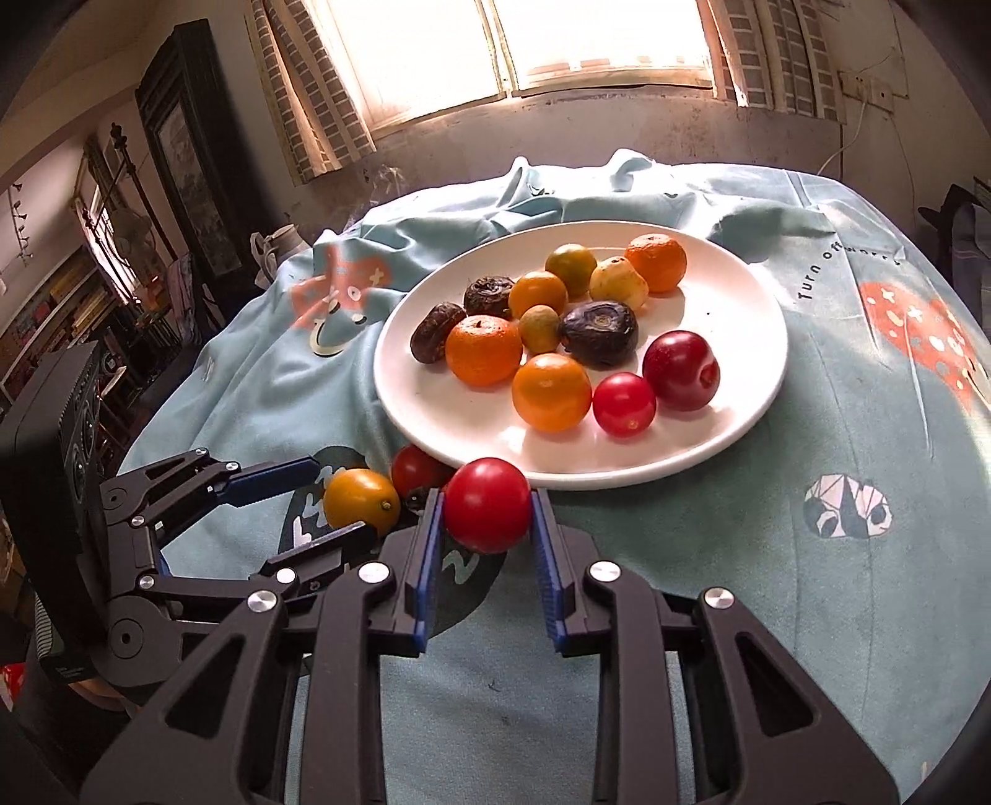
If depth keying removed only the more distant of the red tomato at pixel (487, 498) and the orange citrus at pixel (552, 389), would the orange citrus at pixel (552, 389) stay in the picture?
No.
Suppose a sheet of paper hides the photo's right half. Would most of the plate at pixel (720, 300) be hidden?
Yes.
